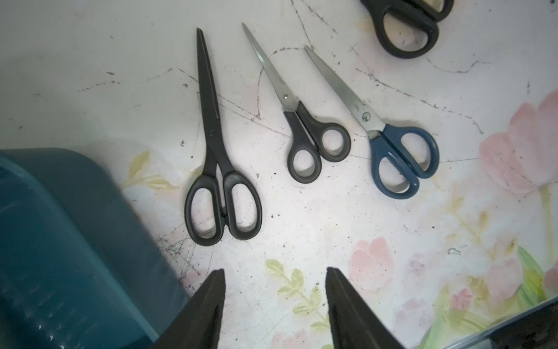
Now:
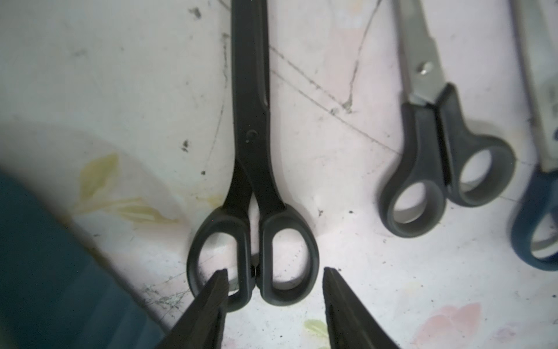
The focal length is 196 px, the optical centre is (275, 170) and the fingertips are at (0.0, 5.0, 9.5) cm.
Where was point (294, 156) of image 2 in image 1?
[237, 143]
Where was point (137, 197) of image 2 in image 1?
[158, 174]
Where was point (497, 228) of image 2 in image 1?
[366, 177]
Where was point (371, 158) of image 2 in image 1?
[277, 141]
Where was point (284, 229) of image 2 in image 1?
[237, 184]
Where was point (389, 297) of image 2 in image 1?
[317, 235]
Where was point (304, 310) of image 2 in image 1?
[263, 250]
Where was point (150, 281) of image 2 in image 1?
[163, 232]
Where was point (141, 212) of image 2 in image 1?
[159, 183]
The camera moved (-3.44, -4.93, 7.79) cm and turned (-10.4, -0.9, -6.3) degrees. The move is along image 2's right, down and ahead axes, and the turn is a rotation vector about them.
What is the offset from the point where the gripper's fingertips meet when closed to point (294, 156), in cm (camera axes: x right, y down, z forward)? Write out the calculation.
In image 1: (237, 143)
Lens distortion: small
Without the rotation = (237, 143) rotated by (10.4, 0.9, 6.3) degrees = (244, 101)
Parallax in y = 101 - 156 = -55 px
Pixels from centre = 101 - 170 = -69 px
Depth = (focal length * move down - pixels from centre * move ahead) / parallax = (196 * (-4.93) - (-69) * 7.79) / (-55) = (-966.28 - (-537.51)) / (-55) = -428.77 / (-55) = 7.8 cm
Right of the camera = (x - centre x) * depth / focal length = (294 - 275) * 7.8 / 196 = 0.8 cm
Down from the camera = (y - centre y) * depth / focal length = (156 - 170) * 7.8 / 196 = -0.6 cm
Offset = (right, down, depth) - fingertips = (0.8, -0.6, 7.8) - (0.0, 5.0, 9.5) = (0.8, -5.6, -1.7) cm
Is that point where the fingertips would close? no
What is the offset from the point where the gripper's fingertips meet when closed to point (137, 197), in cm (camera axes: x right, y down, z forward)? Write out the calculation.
In image 1: (158, 174)
Lens distortion: small
Without the rotation = (158, 174) rotated by (10.4, 0.9, 6.3) degrees = (162, 125)
Parallax in y = 125 - 197 = -72 px
Pixels from centre = 125 - 170 = -45 px
Depth = (focal length * move down - pixels from centre * move ahead) / parallax = (196 * (-4.93) - (-45) * 7.79) / (-72) = (-966.28 - (-350.55)) / (-72) = -615.73 / (-72) = 8.6 cm
Right of the camera = (x - centre x) * depth / focal length = (137 - 275) * 8.6 / 196 = -6.1 cm
Down from the camera = (y - centre y) * depth / focal length = (197 - 170) * 8.6 / 196 = 1.2 cm
Offset = (right, down, depth) - fingertips = (-6.1, 1.2, 8.6) - (0.0, 5.0, 9.5) = (-6.1, -3.8, -0.9) cm
Is that point where the fingertips would close? no
